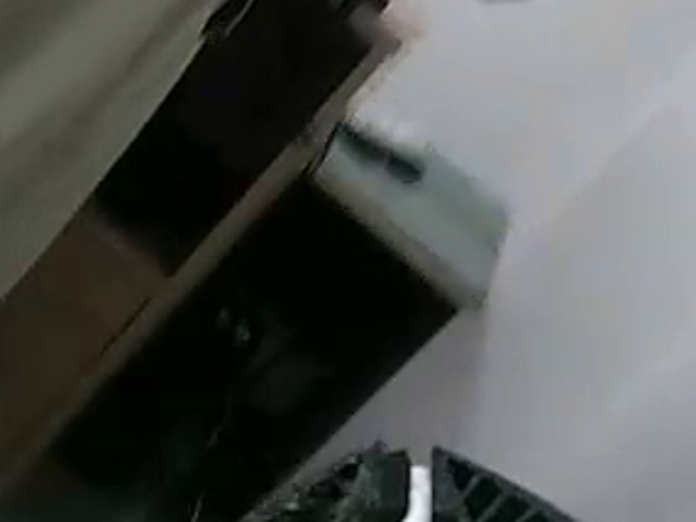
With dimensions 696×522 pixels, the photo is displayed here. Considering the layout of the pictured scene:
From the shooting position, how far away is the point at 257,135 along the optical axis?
1026 millimetres

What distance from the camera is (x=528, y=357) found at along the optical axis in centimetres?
152.4

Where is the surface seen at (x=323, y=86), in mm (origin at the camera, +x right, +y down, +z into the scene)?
(-21, -154, 996)

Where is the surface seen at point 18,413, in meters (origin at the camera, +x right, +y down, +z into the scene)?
(-0.331, 0.156, 1.182)

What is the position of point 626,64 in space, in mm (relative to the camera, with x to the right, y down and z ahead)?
(445, -317, 1749)

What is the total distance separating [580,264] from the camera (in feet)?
5.165

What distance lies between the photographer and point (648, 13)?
175.1cm

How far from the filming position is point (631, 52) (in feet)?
5.740

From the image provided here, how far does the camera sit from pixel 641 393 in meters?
1.305

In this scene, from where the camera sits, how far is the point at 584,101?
1762mm

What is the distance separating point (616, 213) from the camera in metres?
1.590

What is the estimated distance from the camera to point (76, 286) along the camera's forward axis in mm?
1106
